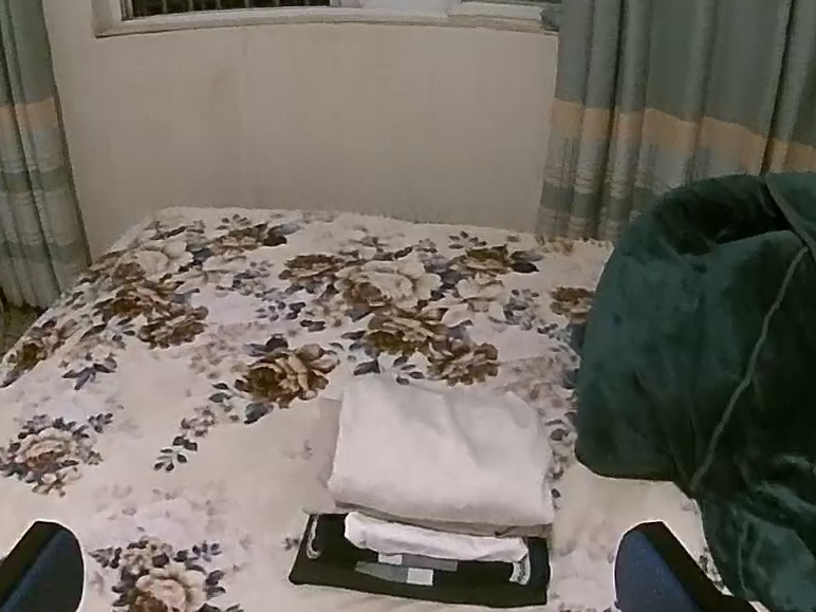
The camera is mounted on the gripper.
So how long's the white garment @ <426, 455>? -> Roughly 227 millimetres.
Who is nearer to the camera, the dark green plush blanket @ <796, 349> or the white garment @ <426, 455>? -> The white garment is nearer.
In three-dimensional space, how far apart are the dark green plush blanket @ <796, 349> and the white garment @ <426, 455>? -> Around 592 millimetres.
